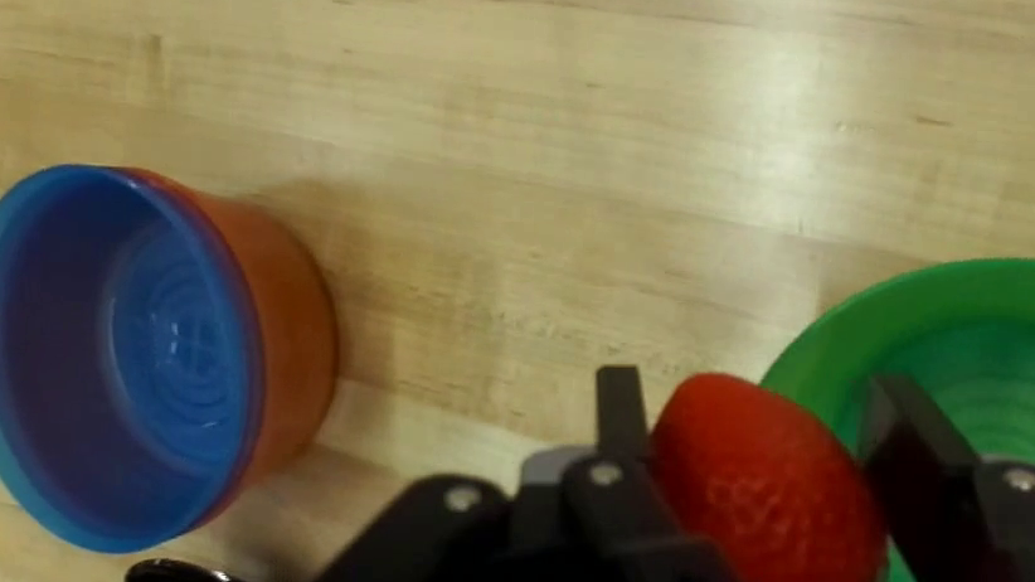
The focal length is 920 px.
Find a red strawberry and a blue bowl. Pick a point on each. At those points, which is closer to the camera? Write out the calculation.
Red strawberry: at (759, 479), depth: about 14.7 cm
Blue bowl: at (110, 355), depth: about 33.3 cm
Depths: 14.7 < 33.3
Closer to the camera: red strawberry
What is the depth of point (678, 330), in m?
0.27
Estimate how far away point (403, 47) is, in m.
0.30
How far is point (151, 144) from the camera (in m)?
0.34
